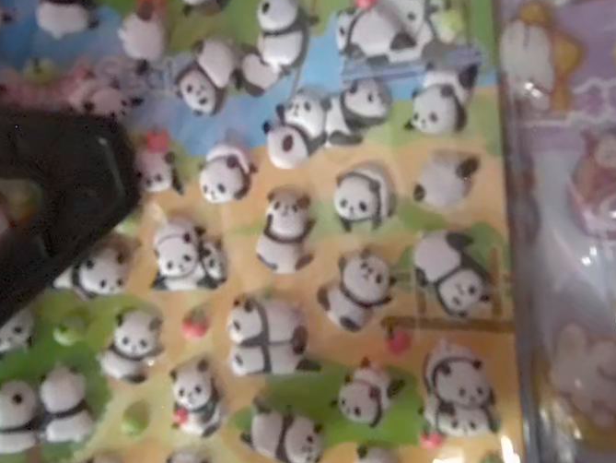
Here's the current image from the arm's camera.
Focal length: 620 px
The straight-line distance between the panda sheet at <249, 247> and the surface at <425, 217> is 3 cm.
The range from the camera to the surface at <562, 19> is 9 cm.
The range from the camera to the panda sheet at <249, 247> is 11 cm.
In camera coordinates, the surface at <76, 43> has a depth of 11 cm.
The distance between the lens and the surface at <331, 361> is 11 cm.
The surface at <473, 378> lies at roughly 11 cm from the camera.
